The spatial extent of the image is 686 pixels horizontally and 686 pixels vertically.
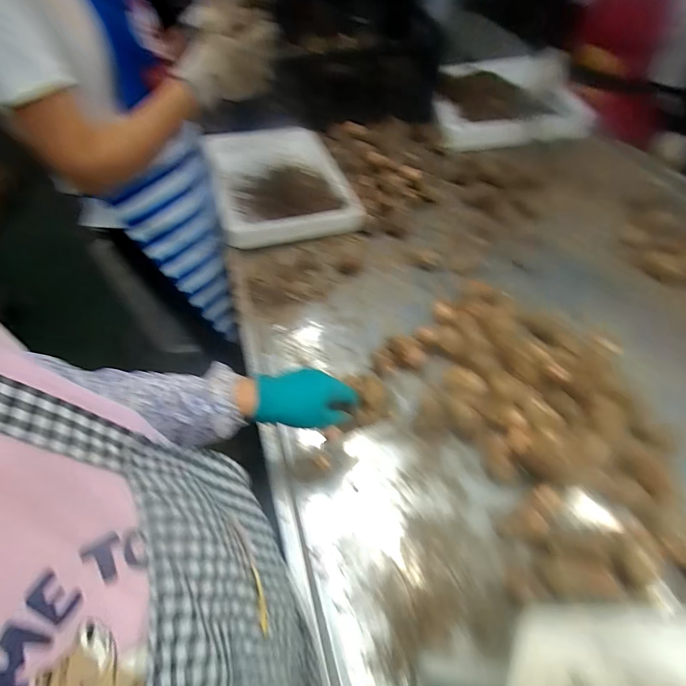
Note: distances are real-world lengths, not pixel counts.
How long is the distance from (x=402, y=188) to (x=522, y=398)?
2.074ft

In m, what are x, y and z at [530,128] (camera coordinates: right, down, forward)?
(0.566, -0.647, 1.125)

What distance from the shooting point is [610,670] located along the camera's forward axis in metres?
0.316

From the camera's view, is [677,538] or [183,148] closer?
[677,538]

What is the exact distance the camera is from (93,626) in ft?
0.540

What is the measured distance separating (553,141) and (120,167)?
3.826ft

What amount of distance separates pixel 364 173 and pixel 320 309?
0.560 m

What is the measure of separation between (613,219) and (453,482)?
2.556 feet

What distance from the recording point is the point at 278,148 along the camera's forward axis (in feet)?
3.852

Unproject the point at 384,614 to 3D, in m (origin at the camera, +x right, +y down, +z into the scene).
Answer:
(0.050, 0.324, 0.444)

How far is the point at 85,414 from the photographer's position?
8.23 inches

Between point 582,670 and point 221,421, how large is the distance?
396 mm

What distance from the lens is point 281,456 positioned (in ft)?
1.799

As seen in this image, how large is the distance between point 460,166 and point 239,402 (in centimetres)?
108.1

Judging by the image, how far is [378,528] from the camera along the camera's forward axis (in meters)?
0.498

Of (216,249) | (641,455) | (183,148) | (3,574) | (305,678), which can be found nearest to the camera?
(3,574)

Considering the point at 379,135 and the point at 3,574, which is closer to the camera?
the point at 3,574

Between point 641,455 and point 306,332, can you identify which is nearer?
point 641,455

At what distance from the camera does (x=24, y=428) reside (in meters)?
0.183

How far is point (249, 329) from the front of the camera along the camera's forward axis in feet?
2.307

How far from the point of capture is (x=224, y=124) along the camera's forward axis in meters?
1.178

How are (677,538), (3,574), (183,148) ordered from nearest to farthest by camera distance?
(3,574) < (677,538) < (183,148)

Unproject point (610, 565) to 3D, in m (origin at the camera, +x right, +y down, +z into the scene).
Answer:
(0.312, 0.261, 0.436)
